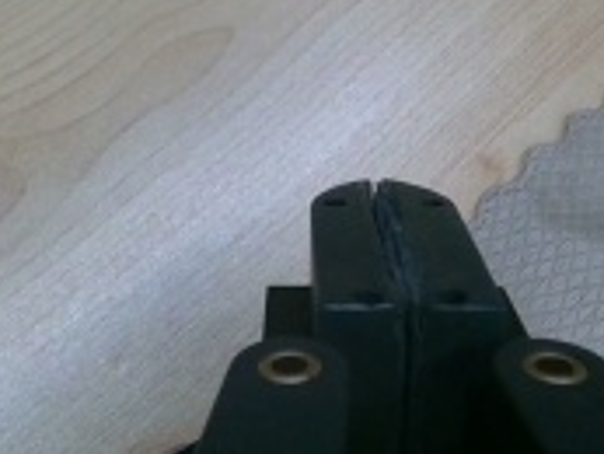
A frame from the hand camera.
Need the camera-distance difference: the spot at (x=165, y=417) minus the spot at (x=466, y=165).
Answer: approximately -23 mm
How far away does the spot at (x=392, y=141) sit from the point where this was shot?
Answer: approximately 154 mm
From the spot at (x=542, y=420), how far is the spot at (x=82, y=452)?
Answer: approximately 86 mm
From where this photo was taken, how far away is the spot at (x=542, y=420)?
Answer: approximately 67 mm
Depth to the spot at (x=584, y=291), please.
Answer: approximately 145 mm
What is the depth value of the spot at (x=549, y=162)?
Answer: approximately 155 mm
